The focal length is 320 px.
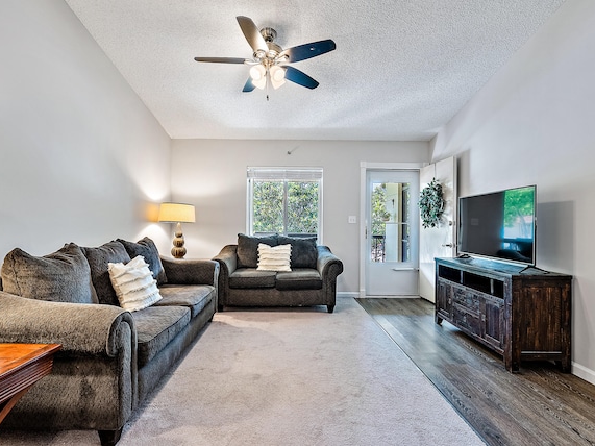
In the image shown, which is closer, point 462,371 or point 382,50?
point 462,371

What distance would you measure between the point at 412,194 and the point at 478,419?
3596mm

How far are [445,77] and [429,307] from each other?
9.40 ft

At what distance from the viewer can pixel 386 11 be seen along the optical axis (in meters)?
2.55

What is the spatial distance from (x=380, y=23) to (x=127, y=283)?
9.59ft

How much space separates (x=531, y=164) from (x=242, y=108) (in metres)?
3.15

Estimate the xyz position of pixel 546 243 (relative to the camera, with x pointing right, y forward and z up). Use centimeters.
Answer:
(210, 277, -17)

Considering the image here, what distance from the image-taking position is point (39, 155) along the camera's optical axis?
2.21 meters

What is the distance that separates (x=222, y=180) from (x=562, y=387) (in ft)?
14.3

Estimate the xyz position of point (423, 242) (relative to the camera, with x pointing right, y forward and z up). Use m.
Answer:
(1.86, 4.79, -0.29)

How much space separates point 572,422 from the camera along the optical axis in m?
1.85

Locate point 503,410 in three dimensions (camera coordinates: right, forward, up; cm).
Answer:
(124, 195, -112)

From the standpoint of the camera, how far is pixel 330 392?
2069 mm

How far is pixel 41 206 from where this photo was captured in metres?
2.24

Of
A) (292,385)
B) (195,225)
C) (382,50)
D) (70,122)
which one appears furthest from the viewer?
(195,225)

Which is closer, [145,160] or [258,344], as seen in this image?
[258,344]

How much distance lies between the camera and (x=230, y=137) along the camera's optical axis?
15.9 ft

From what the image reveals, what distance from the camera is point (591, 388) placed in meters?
2.26

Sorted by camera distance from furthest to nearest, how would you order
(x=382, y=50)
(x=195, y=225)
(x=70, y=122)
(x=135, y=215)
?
(x=195, y=225) > (x=135, y=215) > (x=382, y=50) > (x=70, y=122)

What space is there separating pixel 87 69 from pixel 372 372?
3.45m

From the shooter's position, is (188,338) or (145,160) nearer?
(188,338)

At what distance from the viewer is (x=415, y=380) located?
2257 millimetres

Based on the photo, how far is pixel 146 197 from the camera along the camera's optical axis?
13.1 ft
